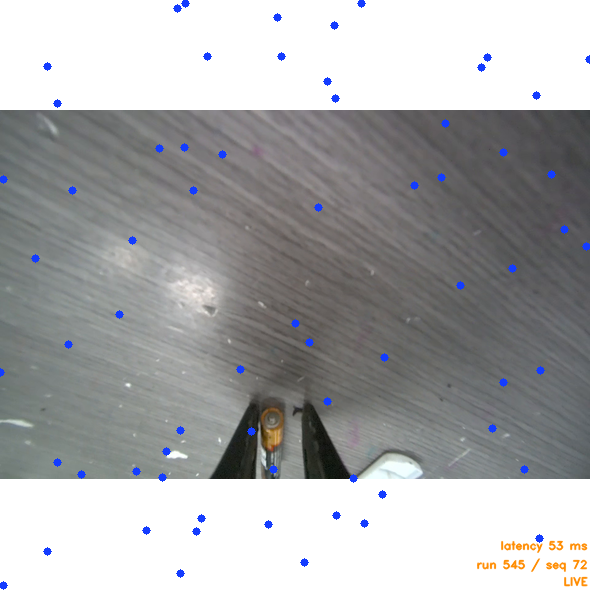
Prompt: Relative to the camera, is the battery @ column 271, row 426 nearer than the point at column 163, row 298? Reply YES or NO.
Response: NO

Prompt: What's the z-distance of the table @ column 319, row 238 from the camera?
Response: 6.3 centimeters

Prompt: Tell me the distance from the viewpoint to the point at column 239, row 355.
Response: 8.2 centimeters

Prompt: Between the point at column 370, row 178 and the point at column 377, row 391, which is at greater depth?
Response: the point at column 377, row 391

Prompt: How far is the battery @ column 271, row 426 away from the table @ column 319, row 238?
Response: 7.8 centimeters

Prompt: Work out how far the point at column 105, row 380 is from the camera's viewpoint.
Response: 8.7 centimeters

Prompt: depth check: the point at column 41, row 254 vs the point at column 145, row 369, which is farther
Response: the point at column 145, row 369

